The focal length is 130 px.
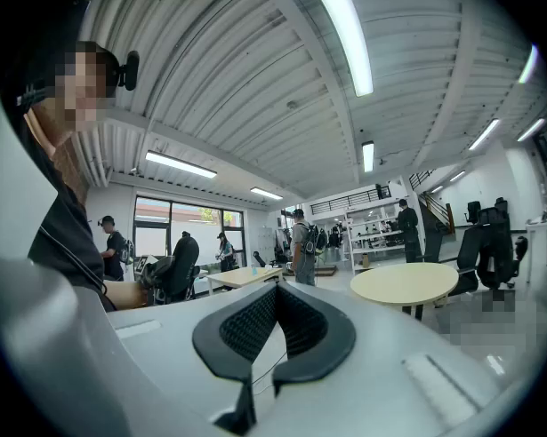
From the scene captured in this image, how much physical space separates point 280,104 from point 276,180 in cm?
211.7

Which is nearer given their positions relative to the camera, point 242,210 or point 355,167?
point 355,167

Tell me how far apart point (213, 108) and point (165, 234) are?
10.594 ft

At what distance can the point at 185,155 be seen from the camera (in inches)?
82.10

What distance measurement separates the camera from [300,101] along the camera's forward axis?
53.71 inches

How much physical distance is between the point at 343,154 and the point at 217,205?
394.7cm

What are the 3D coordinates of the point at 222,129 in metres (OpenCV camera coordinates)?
(-0.753, -1.313, 1.694)

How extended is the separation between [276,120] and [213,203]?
333.9cm

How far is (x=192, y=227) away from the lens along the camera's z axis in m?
3.64

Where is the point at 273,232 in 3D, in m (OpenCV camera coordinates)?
(-0.001, 0.615, 5.933)

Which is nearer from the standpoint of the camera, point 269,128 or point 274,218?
point 269,128

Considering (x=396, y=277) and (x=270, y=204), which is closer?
(x=396, y=277)

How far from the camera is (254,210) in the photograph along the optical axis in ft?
17.88

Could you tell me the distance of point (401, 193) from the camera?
5.91 m

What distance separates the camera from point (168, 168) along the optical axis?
2.31m

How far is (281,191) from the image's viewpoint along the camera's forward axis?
175.90 inches

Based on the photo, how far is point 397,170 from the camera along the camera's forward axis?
3.15 meters

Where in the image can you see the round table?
[404,283]
